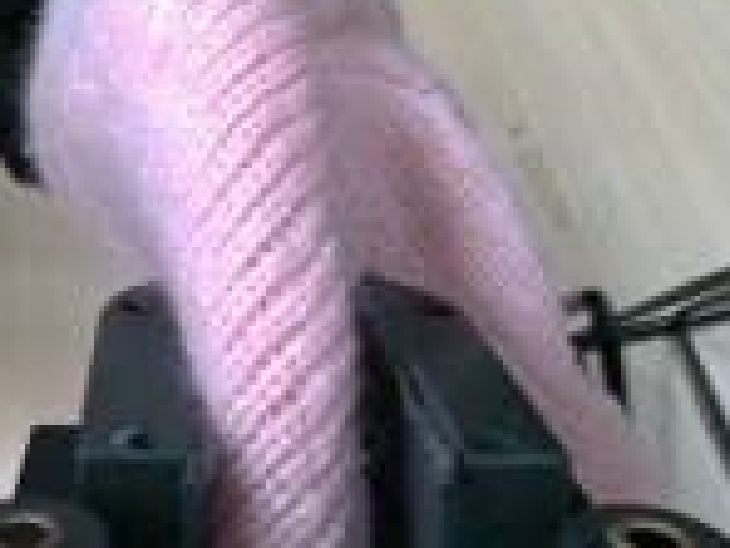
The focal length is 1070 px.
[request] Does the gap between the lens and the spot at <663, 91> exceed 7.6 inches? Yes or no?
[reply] yes
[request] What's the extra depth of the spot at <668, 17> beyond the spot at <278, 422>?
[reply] 13.4 inches
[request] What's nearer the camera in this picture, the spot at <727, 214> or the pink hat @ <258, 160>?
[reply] the pink hat @ <258, 160>
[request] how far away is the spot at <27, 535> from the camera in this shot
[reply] 2.8 inches
